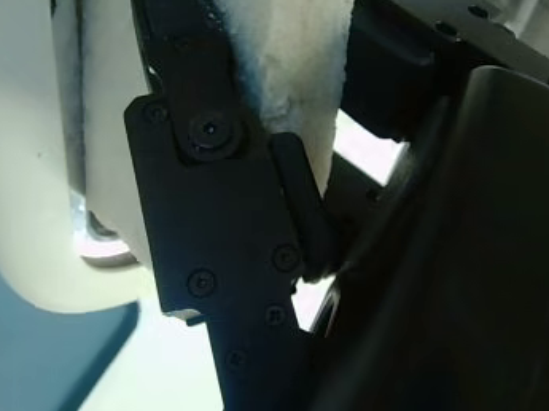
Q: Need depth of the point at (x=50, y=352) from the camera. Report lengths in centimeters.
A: 37
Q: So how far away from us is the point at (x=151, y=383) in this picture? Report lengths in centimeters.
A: 46
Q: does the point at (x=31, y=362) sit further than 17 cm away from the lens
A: Yes.
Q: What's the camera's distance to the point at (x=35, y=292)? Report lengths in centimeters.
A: 16
